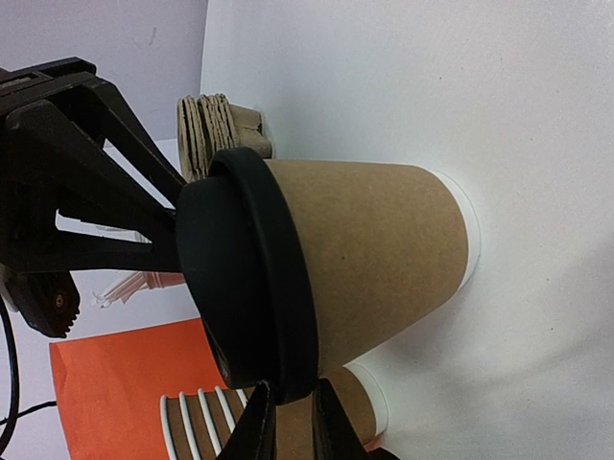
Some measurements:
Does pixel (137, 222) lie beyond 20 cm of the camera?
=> No
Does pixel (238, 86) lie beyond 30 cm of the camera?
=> Yes
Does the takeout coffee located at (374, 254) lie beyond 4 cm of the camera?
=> Yes
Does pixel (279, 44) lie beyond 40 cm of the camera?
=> No
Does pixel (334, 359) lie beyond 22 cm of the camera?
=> No
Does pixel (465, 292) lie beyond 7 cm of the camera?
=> Yes
